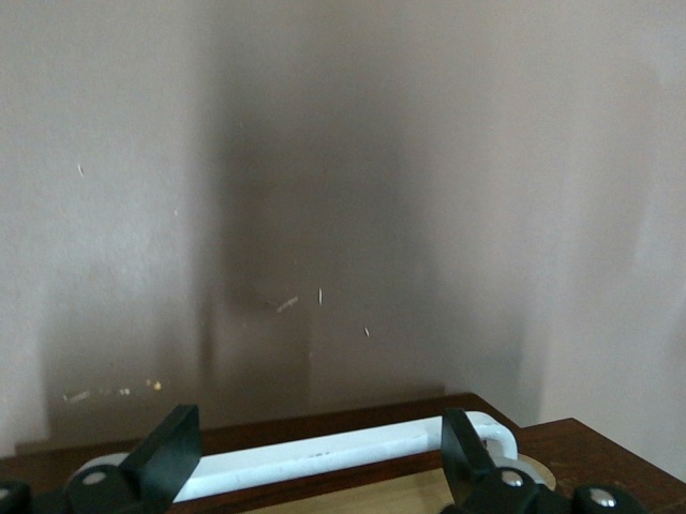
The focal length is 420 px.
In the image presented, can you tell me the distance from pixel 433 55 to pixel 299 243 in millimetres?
169

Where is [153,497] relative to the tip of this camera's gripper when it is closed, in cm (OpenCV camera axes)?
(-4.4, 0.5, -4.7)

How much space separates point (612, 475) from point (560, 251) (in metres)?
0.18

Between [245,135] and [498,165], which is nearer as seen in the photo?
[245,135]

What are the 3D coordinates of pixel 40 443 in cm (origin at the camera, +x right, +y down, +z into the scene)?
(-19.1, 11.4, 25.7)

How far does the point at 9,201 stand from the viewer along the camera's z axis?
0.23 metres

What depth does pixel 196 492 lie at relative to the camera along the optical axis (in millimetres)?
139

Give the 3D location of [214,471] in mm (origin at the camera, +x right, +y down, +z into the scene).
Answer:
(-46, 73, 144)

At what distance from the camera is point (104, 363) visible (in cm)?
26.2

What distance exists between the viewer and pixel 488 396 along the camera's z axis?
36.5 centimetres

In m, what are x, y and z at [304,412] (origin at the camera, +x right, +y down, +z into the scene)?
(-0.031, 0.113, 0.311)

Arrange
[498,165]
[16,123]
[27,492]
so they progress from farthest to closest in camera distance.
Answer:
[498,165] → [16,123] → [27,492]

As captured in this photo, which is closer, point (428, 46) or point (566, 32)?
point (428, 46)

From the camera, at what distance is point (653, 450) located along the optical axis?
0.45 meters

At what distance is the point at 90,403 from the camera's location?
263mm

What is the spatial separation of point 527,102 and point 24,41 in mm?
339

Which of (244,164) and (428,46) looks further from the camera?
(428,46)

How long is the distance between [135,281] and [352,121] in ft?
0.58

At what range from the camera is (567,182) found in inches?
14.04

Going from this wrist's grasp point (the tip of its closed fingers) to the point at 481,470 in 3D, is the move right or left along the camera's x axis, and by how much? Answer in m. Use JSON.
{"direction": "right", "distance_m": 0.046}

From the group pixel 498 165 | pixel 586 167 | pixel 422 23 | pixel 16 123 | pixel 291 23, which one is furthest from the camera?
pixel 586 167

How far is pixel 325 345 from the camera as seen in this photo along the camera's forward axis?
12.15 inches

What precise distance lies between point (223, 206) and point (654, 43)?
1.297 feet

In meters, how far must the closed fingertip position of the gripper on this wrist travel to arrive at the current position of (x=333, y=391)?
0.16

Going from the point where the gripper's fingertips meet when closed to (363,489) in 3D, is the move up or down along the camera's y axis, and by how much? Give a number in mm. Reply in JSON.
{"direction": "down", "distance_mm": 58}

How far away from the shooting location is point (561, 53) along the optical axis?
0.34 metres

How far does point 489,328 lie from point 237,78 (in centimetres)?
27.4
